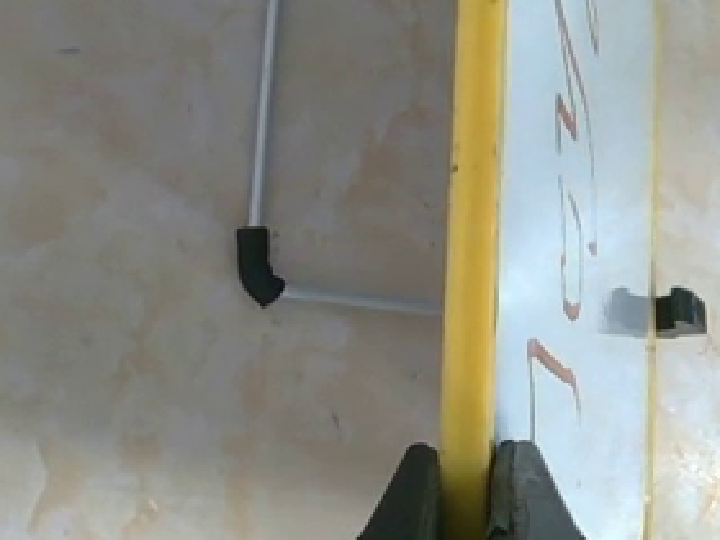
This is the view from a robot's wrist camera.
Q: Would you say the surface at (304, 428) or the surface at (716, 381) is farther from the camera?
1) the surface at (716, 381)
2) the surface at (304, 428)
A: 1)
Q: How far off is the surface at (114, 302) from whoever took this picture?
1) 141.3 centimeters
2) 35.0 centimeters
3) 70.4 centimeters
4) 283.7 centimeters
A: 2)
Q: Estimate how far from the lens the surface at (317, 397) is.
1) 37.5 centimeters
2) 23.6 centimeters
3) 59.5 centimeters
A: 1)
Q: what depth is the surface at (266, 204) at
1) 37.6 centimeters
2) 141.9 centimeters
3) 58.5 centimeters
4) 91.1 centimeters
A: 1)
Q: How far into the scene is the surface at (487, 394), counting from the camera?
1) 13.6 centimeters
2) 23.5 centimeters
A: 1)
